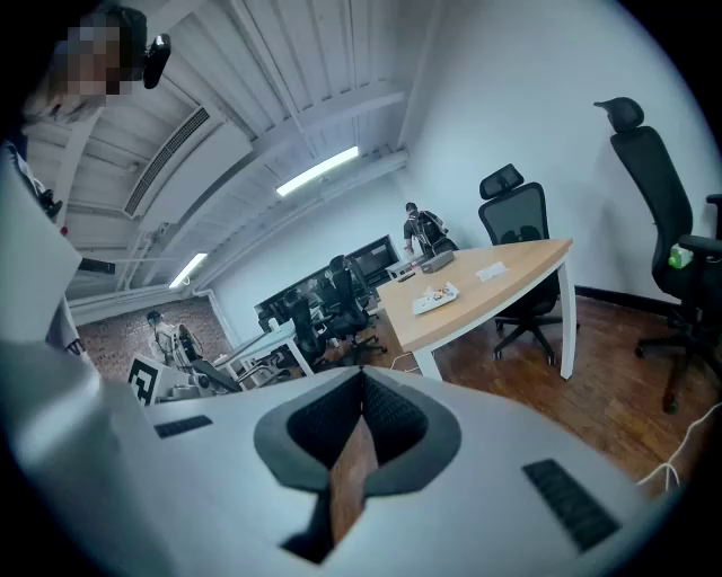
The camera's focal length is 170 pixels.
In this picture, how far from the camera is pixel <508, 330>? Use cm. About 115.1 centimeters
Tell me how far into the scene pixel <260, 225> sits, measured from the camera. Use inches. About 113.7 inches
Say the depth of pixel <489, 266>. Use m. About 0.651 meters
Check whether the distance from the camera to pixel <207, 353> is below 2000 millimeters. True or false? False
